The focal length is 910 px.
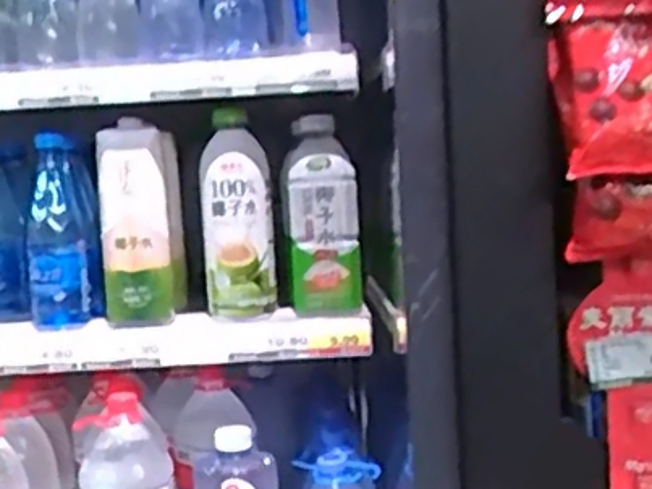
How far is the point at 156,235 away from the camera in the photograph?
1.075 metres

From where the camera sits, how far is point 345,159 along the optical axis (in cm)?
113.2

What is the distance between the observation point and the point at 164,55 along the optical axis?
1093 millimetres

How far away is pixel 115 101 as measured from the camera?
3.519 feet

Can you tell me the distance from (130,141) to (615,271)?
0.592 metres

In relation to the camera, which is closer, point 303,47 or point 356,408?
point 303,47

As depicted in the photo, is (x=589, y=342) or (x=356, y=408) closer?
(x=589, y=342)

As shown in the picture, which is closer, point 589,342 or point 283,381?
point 589,342

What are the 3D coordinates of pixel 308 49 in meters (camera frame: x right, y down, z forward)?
(-0.022, -0.244, 1.143)

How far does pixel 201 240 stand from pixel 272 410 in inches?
12.87

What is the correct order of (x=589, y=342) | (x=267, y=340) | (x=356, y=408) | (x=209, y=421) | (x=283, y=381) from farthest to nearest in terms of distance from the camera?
(x=356, y=408) > (x=283, y=381) > (x=209, y=421) > (x=267, y=340) > (x=589, y=342)

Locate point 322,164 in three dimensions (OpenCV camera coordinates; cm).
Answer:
(-0.4, -9.8, 111.3)

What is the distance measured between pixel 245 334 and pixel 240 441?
0.126 meters

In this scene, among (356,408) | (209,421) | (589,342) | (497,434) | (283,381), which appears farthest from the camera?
(356,408)

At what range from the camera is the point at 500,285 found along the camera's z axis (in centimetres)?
78.3

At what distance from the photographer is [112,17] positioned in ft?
3.585

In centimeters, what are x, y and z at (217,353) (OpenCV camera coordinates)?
(-12.6, 12.7, 105.4)

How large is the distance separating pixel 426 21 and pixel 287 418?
66.7 centimetres

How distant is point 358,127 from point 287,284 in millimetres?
237

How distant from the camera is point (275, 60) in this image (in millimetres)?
1094

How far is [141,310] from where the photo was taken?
3.594 ft

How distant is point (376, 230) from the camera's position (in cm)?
122.8

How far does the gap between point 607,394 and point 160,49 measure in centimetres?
65.2
